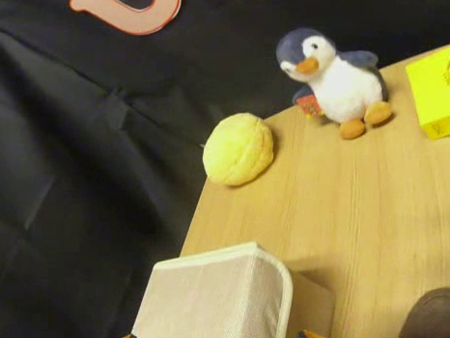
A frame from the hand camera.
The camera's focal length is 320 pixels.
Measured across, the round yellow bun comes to 143 mm.
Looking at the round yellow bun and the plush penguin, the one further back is the round yellow bun.
